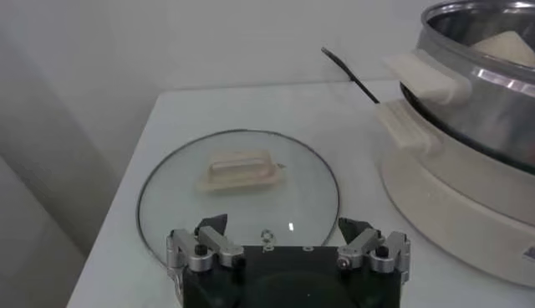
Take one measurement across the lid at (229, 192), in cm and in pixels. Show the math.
Actual size ≈ 27.7 cm
Edge pixels: (138, 202), (335, 181)
Size in the image = sqrt((335 - 138)^2 + (202 - 181)^2) = 198 px
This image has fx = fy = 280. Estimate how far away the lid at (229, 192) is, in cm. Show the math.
Distance from the camera = focal length * actual size / size in the image = 280 * 27.7 / 198 = 39.2 cm
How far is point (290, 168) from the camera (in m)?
0.418
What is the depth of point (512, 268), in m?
0.270
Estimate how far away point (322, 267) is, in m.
0.146
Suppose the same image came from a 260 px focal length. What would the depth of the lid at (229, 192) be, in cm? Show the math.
Distance from the camera = focal length * actual size / size in the image = 260 * 27.7 / 198 = 36.4 cm
